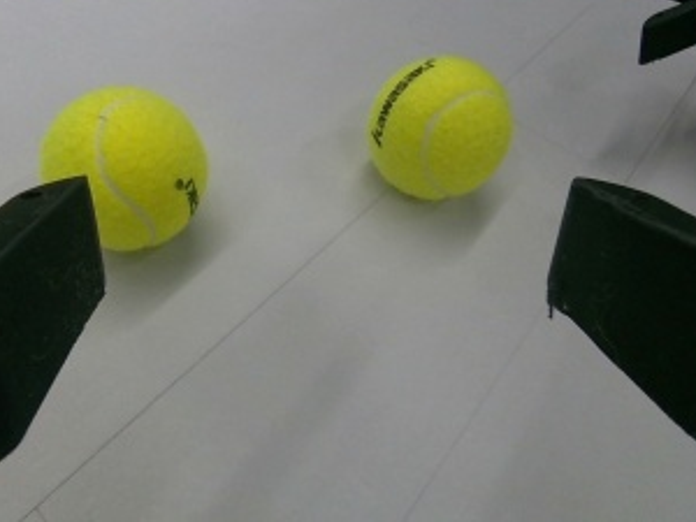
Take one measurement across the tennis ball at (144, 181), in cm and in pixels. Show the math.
Actual span ≈ 6.2 cm
Edges: (72, 101), (184, 225)
Apparent span = √((184 - 72)² + (225 - 101)²) = 167 px
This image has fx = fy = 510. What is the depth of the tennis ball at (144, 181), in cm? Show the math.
Distance from the camera = focal length · actual span / apparent span = 510 · 6.2 / 167 = 18.9 cm
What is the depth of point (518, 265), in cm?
24.0
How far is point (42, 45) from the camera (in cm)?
31.2
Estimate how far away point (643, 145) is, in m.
0.304
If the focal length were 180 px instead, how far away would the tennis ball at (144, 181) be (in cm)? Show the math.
Distance from the camera = focal length · actual span / apparent span = 180 · 6.2 / 167 = 6.7 cm
